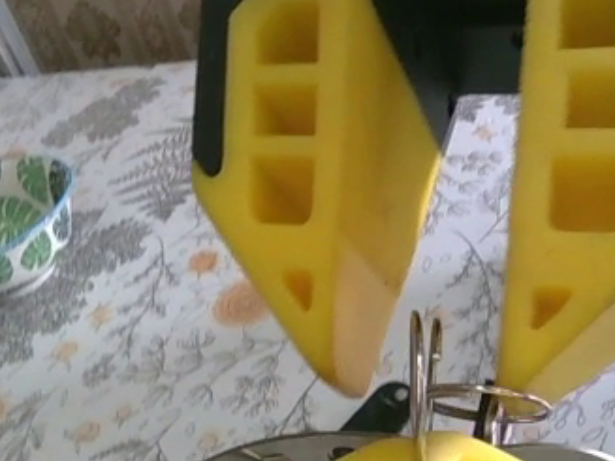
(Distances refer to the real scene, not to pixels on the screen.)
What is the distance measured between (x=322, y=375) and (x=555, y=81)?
0.168 ft

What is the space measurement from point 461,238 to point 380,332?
31.7 centimetres

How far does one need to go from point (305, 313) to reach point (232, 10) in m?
0.05

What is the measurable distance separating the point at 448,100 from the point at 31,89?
2.347ft

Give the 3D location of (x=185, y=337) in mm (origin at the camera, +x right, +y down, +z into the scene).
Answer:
(-66, 59, 420)

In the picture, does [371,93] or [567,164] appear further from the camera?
[371,93]

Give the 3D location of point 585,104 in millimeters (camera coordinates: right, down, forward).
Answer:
(37, -17, 93)

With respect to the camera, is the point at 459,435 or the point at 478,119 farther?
the point at 478,119

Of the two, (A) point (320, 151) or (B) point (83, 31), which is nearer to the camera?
(A) point (320, 151)

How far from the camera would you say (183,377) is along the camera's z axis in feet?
1.29

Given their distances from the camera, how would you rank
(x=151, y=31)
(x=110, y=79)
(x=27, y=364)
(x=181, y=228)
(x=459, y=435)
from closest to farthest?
(x=459, y=435)
(x=27, y=364)
(x=181, y=228)
(x=110, y=79)
(x=151, y=31)

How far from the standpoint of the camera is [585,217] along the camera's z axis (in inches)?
3.82

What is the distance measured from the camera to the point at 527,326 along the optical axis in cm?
9.1

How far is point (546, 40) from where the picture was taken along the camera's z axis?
0.09 meters

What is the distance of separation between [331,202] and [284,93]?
0.02m

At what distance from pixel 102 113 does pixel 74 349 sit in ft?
1.05

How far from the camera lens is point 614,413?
1.003 feet

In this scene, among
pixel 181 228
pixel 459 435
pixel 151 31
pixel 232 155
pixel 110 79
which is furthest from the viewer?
pixel 151 31

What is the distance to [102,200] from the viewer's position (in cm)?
56.6

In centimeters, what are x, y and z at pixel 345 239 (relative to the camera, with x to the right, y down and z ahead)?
(0.6, 0.1, 10.7)

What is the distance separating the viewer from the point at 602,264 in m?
0.09

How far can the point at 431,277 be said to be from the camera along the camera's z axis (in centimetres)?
40.6

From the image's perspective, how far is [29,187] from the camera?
52.7 cm
